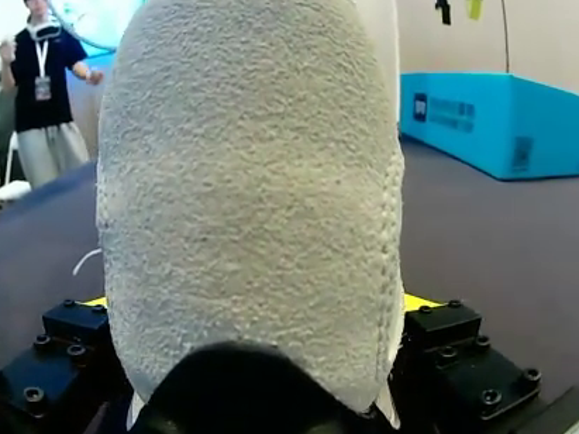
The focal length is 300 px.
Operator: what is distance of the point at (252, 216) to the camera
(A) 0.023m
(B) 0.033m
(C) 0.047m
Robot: (C)
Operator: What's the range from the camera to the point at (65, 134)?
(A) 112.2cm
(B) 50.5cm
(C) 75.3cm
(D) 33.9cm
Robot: (A)
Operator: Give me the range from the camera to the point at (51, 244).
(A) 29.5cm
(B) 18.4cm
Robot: (B)
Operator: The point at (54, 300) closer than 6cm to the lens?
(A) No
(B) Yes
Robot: (A)
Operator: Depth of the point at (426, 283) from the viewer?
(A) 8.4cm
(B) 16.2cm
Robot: (B)
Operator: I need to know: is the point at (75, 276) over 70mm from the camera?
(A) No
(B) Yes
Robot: (B)
